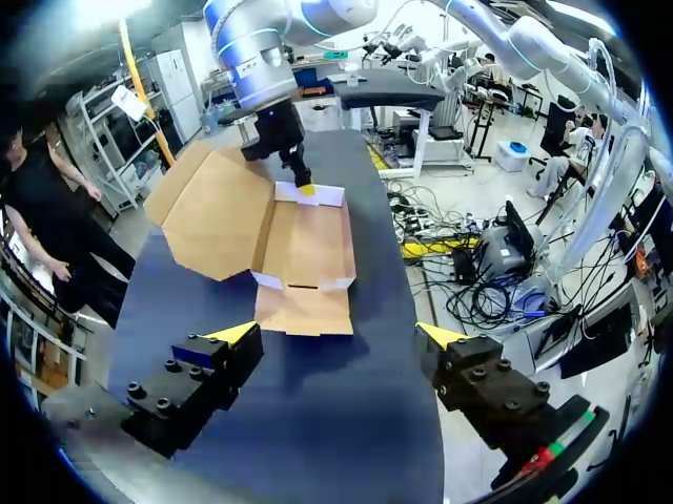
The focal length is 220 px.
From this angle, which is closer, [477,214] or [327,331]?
[327,331]

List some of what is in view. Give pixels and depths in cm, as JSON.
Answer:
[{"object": "box", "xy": [306, 242], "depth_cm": 38.4}]

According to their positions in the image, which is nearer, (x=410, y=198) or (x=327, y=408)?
(x=327, y=408)

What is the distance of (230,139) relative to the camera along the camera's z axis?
272.3 centimetres

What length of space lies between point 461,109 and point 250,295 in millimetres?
2150

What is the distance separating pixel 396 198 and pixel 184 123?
155.03 inches

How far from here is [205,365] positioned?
0.063 m

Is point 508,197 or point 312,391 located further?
point 508,197

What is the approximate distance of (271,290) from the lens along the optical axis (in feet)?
1.029

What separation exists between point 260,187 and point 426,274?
98.1 cm

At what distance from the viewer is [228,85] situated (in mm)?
3123

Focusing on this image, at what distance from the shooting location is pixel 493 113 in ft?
9.912

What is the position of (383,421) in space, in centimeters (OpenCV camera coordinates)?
(6.1, 23.8, 22.7)

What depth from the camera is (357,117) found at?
4.106ft

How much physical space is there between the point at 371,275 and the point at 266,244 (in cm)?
18.5

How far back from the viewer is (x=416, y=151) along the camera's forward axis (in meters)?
1.575

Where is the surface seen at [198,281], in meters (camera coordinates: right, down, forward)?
(-0.285, 0.073, 0.385)

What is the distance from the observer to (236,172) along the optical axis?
333 mm
